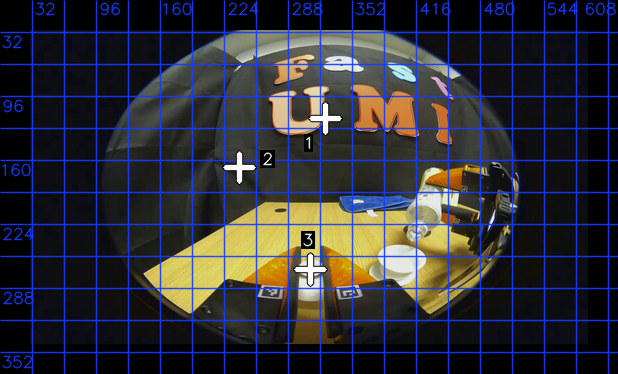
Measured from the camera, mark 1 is fifty-nine centimetres away.
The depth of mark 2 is sixty-five centimetres.
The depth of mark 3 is ten centimetres.
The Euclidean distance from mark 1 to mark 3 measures sixty-eight centimetres.
